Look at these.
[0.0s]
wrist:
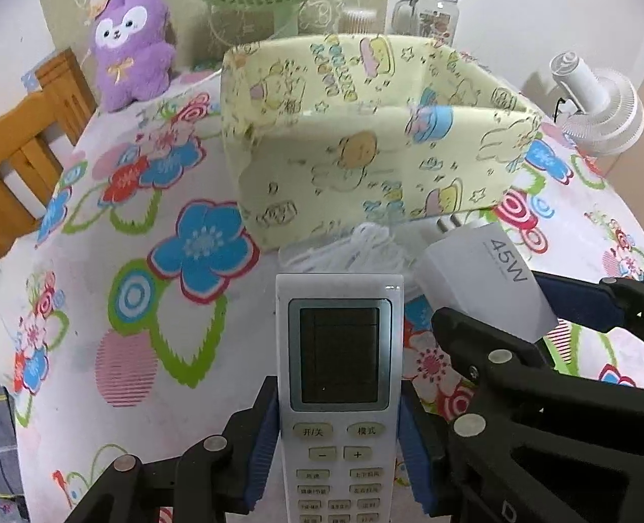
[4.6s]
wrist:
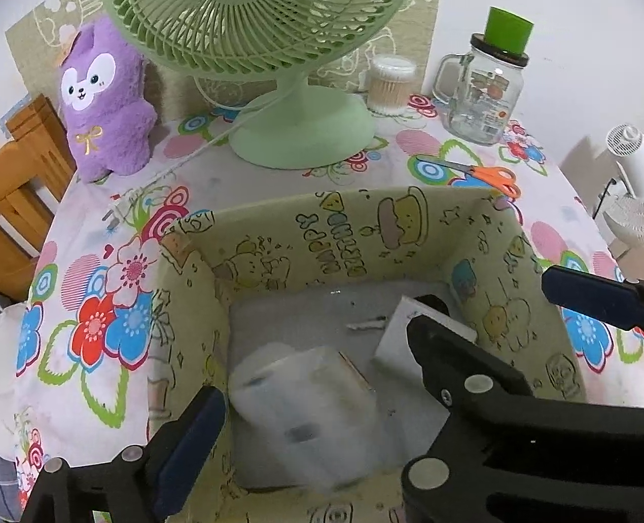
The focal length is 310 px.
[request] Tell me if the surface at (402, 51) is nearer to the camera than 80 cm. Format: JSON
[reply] {"value": true}
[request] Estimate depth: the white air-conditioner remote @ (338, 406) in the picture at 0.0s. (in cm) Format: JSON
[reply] {"value_cm": 9.9}
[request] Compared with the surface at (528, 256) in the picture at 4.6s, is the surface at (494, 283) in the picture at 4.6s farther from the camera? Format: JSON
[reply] {"value": true}
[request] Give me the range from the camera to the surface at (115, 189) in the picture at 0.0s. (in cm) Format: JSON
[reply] {"value_cm": 26.7}
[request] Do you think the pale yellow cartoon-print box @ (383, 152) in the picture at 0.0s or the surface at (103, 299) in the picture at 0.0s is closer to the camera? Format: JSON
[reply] {"value": "pale yellow cartoon-print box @ (383, 152) in the picture at 0.0s"}
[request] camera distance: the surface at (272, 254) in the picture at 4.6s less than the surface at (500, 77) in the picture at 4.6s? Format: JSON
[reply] {"value": true}
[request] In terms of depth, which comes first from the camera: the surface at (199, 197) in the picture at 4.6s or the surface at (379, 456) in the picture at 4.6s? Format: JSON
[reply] {"value": "surface at (379, 456) in the picture at 4.6s"}
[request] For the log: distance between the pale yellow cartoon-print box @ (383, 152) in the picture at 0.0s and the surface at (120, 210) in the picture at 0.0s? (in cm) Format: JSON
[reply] {"value_cm": 23.9}
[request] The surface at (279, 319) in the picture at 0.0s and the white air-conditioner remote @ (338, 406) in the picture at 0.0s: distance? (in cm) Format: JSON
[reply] {"value_cm": 3.7}
